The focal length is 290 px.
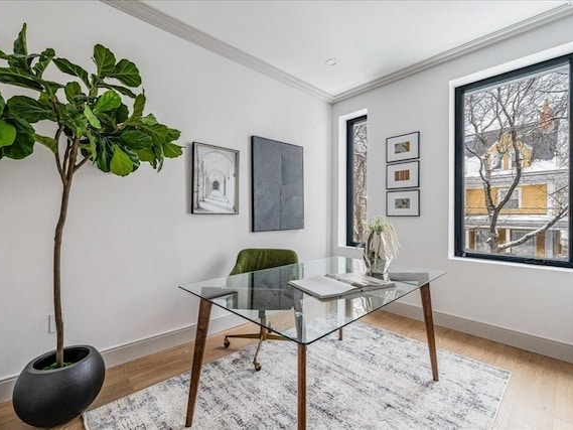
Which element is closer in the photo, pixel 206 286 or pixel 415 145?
pixel 206 286

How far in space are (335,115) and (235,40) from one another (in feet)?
5.75

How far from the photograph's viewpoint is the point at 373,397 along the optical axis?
1786mm

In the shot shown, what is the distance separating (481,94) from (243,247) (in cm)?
278

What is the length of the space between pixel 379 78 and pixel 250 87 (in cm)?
149

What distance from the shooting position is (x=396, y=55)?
2881 mm

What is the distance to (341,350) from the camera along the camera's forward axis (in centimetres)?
236

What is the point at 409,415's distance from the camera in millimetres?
1636

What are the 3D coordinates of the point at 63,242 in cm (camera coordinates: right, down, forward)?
(-148, 18, 187)

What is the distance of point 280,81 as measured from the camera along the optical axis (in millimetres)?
3239

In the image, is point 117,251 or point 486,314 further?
point 486,314

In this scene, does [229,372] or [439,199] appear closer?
[229,372]

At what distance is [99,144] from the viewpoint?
152cm

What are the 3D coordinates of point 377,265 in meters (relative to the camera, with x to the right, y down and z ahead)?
(0.61, 0.34, 1.97)

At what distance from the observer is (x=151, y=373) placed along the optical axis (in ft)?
6.65

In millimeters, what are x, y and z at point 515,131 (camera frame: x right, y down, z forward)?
(2053, -754, 2662)

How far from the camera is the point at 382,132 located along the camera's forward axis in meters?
3.39

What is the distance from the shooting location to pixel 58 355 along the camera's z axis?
1509 millimetres

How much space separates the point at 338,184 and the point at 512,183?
6.01 feet

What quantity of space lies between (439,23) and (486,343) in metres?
2.74

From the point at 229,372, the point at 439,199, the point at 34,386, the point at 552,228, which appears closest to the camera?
the point at 34,386

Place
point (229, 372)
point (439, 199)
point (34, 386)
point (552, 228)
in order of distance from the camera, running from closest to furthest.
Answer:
point (34, 386) < point (229, 372) < point (552, 228) < point (439, 199)

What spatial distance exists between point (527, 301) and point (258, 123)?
290 cm
